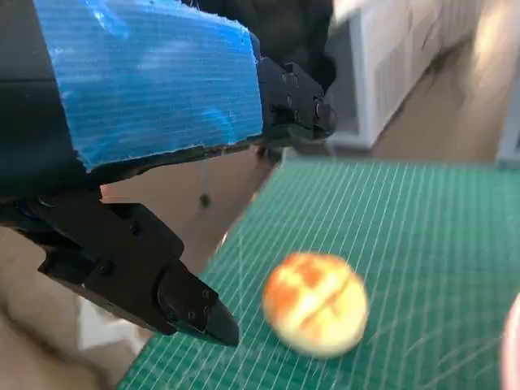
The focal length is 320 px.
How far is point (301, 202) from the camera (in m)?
0.373
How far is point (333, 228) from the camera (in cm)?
32.6
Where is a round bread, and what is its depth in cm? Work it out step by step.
Position in the image: (314, 302)
Edge pixels: (264, 291), (367, 316)
Size in the image = √((367 − 264)² + (316 − 291)²) = 106 px
Real size ≈ 7.4 cm
Distance from the camera = focal length × real size ÷ size in the image = 320 × 7.4 ÷ 106 = 22.3 cm
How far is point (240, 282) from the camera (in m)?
0.301
